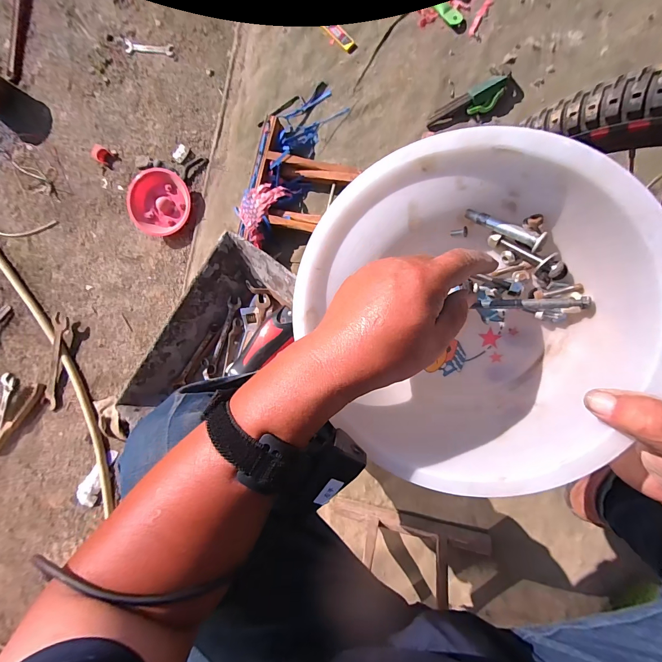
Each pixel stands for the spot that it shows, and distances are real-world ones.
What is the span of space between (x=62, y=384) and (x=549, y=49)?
1.42 m

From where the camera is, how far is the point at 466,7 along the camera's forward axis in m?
0.69

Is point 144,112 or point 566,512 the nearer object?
point 566,512

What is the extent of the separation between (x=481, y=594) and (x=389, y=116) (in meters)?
1.02

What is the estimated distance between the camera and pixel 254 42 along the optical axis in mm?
797

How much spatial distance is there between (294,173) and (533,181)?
1.991ft

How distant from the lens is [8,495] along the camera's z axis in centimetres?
97.0

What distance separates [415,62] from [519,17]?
21.6 cm

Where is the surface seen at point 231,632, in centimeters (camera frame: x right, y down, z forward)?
(-8.6, 25.9, 28.2)

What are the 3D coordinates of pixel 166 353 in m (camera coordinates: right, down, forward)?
(-0.374, 0.050, 0.743)

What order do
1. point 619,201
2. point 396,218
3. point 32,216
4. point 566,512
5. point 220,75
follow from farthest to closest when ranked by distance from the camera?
point 32,216 > point 220,75 > point 566,512 > point 396,218 > point 619,201

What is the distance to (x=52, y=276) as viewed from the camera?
3.035ft

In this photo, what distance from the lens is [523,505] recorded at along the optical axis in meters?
0.66

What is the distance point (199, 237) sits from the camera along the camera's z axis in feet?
2.70

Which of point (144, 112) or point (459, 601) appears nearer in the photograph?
point (459, 601)

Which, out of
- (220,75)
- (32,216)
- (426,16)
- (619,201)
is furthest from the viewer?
(32,216)

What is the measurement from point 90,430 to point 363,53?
3.769 feet

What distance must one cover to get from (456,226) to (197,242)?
2.342 feet

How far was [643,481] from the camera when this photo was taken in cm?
22.4

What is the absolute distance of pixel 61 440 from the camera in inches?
36.11

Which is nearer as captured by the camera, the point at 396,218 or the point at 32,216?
the point at 396,218

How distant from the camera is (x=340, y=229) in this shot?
27.4 cm

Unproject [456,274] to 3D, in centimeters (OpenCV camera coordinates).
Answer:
(8.3, -3.8, 21.8)
